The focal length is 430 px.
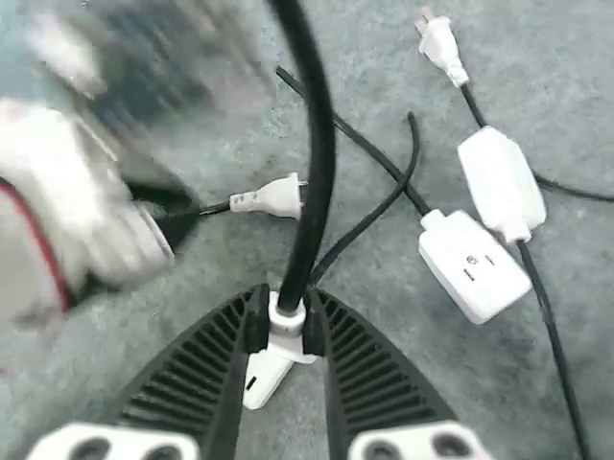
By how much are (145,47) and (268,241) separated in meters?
0.147

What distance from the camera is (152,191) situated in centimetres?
19.2

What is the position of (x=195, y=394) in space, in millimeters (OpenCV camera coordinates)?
(-24, 33, 87)

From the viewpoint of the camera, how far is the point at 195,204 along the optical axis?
218 mm

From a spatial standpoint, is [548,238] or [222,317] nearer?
[222,317]

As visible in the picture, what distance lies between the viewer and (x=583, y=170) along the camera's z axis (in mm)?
234

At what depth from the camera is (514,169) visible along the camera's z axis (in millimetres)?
211

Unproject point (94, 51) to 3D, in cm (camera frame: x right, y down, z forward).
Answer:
(-5.1, -4.1, 10.0)

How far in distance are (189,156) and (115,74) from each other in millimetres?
163

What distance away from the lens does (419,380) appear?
0.300 feet

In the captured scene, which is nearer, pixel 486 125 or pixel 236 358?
pixel 236 358

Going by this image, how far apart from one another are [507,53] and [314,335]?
9.13 inches

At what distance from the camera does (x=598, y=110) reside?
0.245m

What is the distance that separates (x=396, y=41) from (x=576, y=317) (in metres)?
0.189

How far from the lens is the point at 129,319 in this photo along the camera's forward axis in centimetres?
23.2

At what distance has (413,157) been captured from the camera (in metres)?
0.243

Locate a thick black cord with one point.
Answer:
[316, 163]
